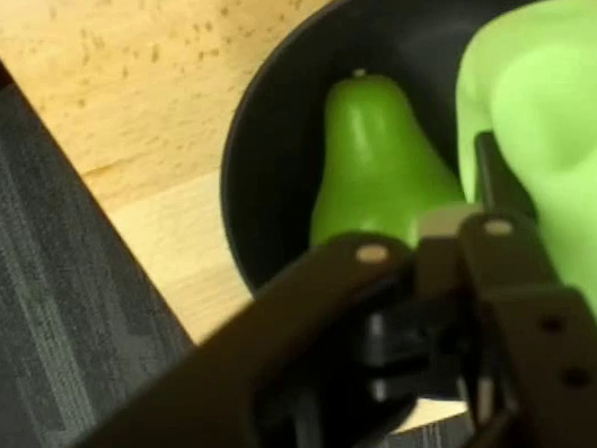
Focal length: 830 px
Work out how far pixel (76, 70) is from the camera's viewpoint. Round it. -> about 36 centimeters
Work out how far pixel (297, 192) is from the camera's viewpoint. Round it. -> about 34 centimeters
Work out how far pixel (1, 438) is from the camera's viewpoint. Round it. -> about 173 centimeters
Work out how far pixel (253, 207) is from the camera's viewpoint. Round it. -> about 32 centimeters
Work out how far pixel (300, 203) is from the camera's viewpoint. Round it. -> about 35 centimeters
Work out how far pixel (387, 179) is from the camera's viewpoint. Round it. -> about 30 centimeters
